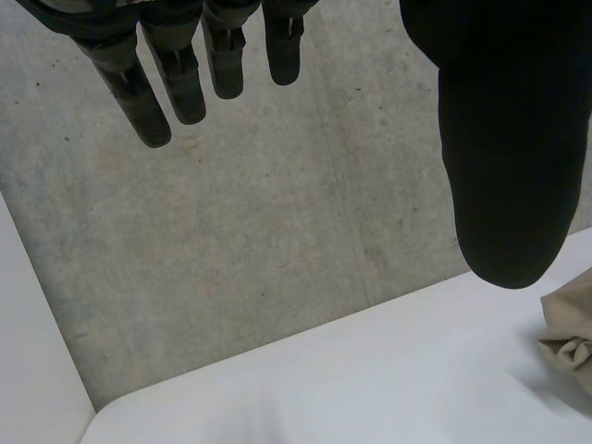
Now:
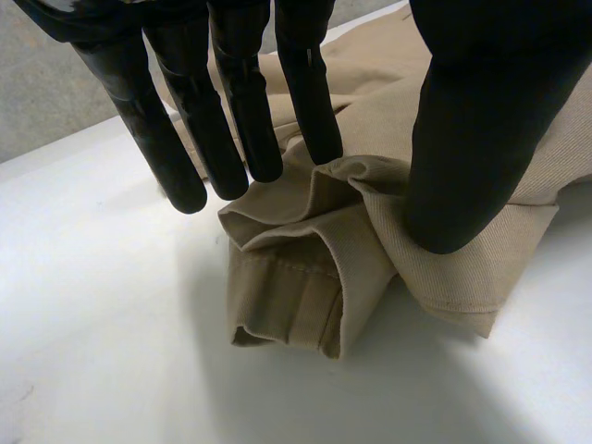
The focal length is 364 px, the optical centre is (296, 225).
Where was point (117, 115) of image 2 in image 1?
[252, 349]
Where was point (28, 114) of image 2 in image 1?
[183, 346]
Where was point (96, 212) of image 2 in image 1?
out of view
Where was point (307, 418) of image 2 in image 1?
out of view
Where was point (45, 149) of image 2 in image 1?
[192, 381]
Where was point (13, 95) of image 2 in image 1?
[177, 331]
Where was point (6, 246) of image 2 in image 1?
out of view
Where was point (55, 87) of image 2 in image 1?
[210, 325]
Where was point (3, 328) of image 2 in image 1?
out of view
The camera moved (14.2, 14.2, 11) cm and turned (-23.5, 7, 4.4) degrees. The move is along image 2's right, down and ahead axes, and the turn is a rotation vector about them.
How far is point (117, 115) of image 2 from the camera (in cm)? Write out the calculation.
Match in image 1: (252, 349)
Lens distortion: small
Corrected for the turn = (252, 349) rotated by (23.5, -7, -4.4) degrees = (213, 201)
Parallax in x = 213 - 117 = 96 px
Pixels from centre = 213 - 296 = -83 px
Depth = (focal length · move right - pixels from centre · move ahead) / parallax = (364 · 14.2 - (-83) · 11) / 96 = (5168.8 - (-913)) / 96 = 6081.8 / 96 = 63.4 cm
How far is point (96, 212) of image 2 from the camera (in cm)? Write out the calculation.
Match in image 1: out of view, so can't triangulate
Depth by eye ≈ 29.7 cm
